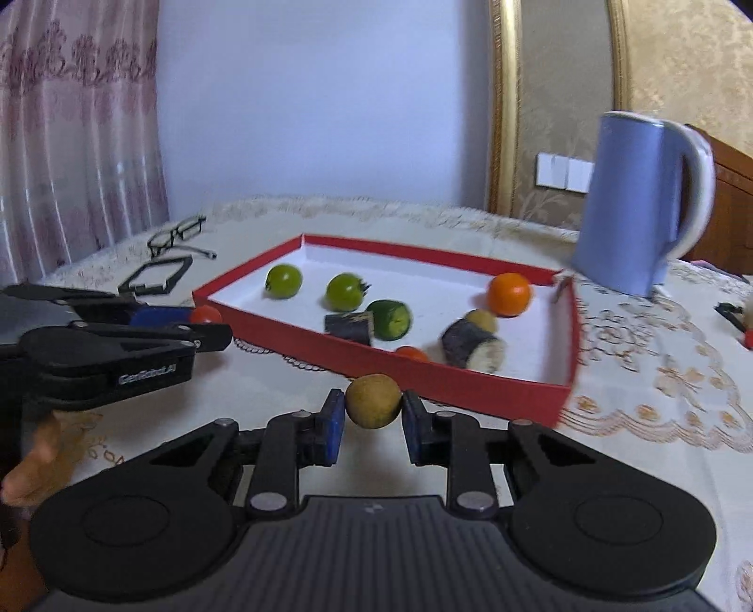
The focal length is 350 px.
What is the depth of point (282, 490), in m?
0.060
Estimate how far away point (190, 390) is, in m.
0.228
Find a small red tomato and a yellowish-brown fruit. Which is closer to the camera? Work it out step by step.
Small red tomato: at (202, 313), depth ≈ 21.2 cm
Yellowish-brown fruit: at (372, 398), depth ≈ 12.8 cm
Depths: 12.8 < 21.2
Closer to the camera: yellowish-brown fruit
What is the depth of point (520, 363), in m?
0.253
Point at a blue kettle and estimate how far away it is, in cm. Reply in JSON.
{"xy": [631, 234], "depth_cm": 33.6}
